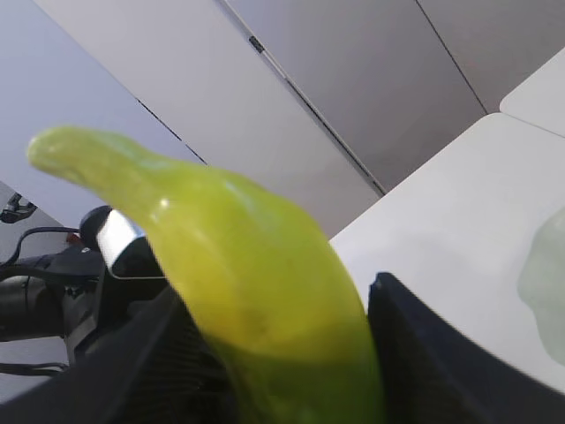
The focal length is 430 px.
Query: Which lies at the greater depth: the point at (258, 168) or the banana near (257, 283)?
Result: I'd go with the point at (258, 168).
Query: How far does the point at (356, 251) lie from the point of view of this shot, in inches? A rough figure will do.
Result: Roughly 29in from the viewpoint.
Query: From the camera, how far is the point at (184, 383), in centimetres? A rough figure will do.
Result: Looks like 10cm.
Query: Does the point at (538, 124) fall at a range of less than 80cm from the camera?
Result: Yep.
